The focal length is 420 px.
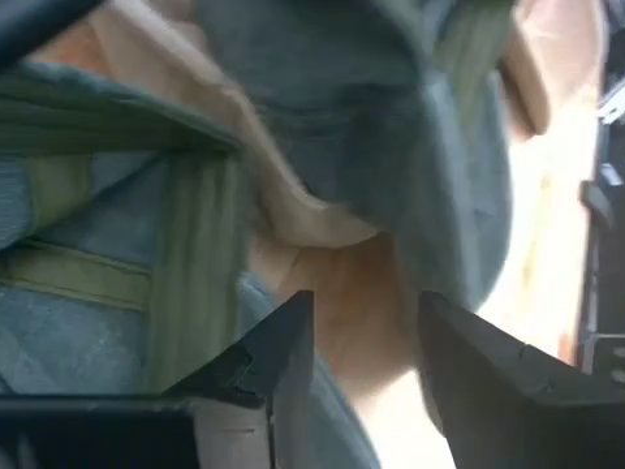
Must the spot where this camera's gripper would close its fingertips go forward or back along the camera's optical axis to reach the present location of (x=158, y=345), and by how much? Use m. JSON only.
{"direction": "forward", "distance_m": 0.027}

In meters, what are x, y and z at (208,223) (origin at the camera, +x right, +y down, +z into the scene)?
(-0.031, -0.003, 0.129)

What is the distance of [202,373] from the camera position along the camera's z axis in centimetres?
6.4

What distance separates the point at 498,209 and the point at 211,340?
0.548 ft

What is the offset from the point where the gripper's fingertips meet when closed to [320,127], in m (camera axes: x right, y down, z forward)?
(-0.013, -0.049, 0.005)

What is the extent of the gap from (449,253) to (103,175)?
9.8 cm

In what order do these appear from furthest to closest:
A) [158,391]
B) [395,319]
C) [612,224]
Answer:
[612,224], [395,319], [158,391]

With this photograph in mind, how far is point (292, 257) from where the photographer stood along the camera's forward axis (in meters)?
0.182

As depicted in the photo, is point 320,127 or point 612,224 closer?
point 320,127

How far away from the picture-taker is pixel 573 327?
0.311m

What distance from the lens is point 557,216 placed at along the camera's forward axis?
13.31 inches

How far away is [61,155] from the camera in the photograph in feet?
0.369

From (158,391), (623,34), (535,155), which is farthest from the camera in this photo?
(623,34)

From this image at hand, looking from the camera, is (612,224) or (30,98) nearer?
(30,98)

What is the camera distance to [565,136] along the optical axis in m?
0.388

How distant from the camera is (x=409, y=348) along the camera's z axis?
0.685ft

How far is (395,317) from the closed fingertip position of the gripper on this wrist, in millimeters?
105

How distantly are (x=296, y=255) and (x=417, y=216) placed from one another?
0.083 metres

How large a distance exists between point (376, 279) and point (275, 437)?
14.9 cm

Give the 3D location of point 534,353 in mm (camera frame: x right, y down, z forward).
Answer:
(38, 20, 69)

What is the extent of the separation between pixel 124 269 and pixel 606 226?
1.342 ft

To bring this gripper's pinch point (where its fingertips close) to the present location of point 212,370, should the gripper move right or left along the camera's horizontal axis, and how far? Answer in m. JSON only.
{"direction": "left", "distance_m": 0.030}

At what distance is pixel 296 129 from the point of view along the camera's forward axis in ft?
0.390

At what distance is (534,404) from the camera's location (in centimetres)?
5.6

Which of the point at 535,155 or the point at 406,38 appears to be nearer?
the point at 406,38

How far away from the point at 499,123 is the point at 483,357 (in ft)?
0.618

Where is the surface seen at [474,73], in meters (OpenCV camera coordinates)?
(0.083, -0.082, 0.211)
